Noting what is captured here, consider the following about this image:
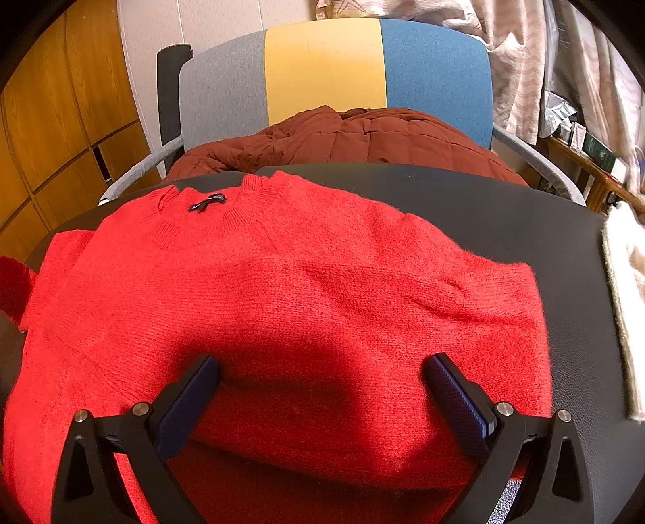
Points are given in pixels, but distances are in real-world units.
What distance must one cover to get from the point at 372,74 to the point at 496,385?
0.808m

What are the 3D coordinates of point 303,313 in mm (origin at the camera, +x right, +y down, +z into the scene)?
(-8, 14, 109)

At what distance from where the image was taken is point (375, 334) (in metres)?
0.109

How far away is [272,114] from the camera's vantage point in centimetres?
65.7

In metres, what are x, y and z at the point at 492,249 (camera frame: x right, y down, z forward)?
(0.143, -0.027, 0.170)

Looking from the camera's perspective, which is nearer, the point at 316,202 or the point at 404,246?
the point at 404,246

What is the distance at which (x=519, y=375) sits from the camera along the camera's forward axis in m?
0.084

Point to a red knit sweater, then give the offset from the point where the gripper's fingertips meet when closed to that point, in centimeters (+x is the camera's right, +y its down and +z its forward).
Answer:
(298, 290), offset (-1.2, -3.2, -1.3)

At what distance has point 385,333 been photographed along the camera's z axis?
109 mm

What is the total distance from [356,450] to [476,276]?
0.360 feet

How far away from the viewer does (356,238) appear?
0.164 m

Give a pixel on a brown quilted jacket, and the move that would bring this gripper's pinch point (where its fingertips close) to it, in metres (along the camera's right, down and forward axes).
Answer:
(355, 137), offset (0.059, -0.294, 0.255)

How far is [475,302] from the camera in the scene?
0.110 m

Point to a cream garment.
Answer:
(625, 290)

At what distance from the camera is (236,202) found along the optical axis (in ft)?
0.682

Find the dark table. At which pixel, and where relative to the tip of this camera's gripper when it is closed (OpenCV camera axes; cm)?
(524, 218), offset (22.2, -10.7, 6.8)

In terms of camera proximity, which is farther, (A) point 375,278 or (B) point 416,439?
(A) point 375,278

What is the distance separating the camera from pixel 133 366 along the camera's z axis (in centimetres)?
9.9

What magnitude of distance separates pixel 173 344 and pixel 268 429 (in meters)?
0.065

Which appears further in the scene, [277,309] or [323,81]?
[323,81]

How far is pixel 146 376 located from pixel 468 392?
14.6cm
